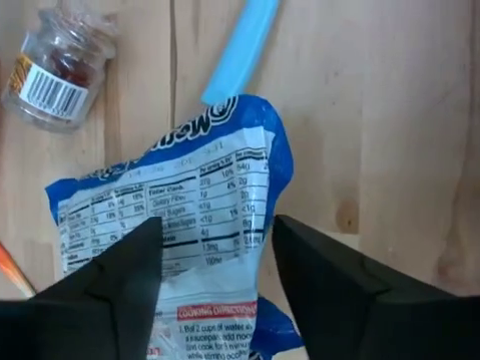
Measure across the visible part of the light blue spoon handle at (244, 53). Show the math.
Actual size: about 1.5 cm
Endpoints: (227, 45), (259, 60)
Apparent size = sqrt((259 - 227)^2 + (60 - 45)^2) = 35 px
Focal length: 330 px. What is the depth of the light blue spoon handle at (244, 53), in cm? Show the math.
Distance from the camera = focal length * actual size / apparent size = 330 * 1.5 / 35 = 14.1 cm
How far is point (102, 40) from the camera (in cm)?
16.0
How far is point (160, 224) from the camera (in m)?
0.101
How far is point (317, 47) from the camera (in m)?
0.136
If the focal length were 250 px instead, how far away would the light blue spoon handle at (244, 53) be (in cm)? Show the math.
Distance from the camera = focal length * actual size / apparent size = 250 * 1.5 / 35 = 10.7 cm
